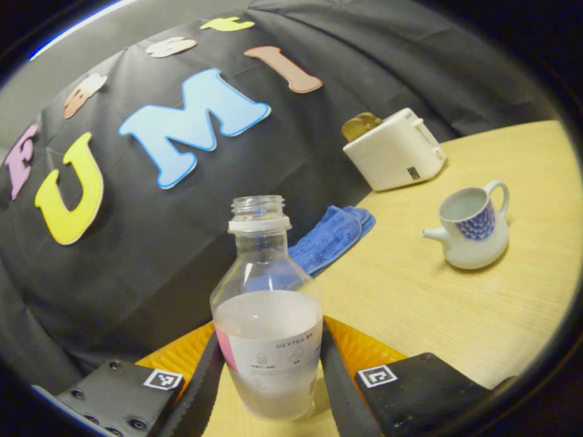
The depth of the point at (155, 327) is 47.7 cm.
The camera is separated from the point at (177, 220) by 48.9 cm.
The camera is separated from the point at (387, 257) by 31.0 cm.
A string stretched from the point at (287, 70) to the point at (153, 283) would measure 88.3 cm.
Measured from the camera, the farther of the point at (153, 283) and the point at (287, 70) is the point at (287, 70).
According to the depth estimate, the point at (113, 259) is 43.8 cm from the camera.
